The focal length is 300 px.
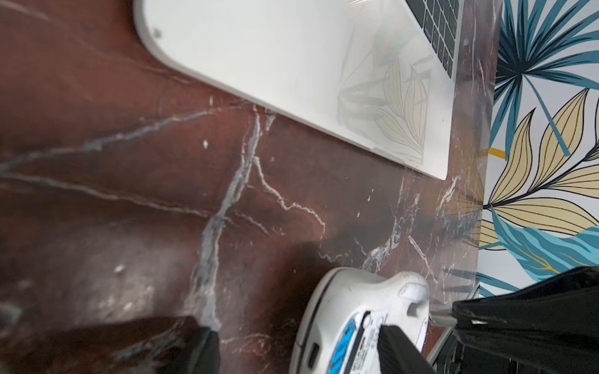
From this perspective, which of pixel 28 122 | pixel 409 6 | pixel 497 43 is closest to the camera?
pixel 28 122

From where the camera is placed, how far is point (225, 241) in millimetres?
102

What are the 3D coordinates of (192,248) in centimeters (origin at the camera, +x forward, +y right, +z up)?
(9.2, -3.3, -1.7)

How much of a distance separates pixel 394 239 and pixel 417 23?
0.483ft

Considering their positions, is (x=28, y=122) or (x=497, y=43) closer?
(x=28, y=122)

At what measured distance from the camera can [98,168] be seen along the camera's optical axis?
0.069 meters

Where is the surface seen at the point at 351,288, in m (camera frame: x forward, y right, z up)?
(0.125, 0.021, -0.038)

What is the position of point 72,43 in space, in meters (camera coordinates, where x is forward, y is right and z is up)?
(0.062, -0.048, 0.029)

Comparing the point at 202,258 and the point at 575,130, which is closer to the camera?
the point at 202,258

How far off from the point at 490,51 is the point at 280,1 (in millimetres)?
618

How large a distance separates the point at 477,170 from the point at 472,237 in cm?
12.1

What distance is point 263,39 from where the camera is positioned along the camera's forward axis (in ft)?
0.310

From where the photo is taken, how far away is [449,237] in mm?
403

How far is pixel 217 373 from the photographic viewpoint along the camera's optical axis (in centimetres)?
10.0

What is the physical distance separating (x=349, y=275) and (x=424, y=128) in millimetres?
155

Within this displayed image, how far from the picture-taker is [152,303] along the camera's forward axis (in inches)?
3.32

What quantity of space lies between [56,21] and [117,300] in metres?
0.061

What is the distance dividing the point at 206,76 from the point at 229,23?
1.7 cm

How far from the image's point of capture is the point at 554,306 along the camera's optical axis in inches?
5.17

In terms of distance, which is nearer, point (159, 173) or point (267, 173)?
point (159, 173)

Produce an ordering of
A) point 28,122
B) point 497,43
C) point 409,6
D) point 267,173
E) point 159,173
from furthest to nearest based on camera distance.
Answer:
point 497,43 → point 409,6 → point 267,173 → point 159,173 → point 28,122

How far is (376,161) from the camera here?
194mm

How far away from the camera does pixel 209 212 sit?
0.314 feet
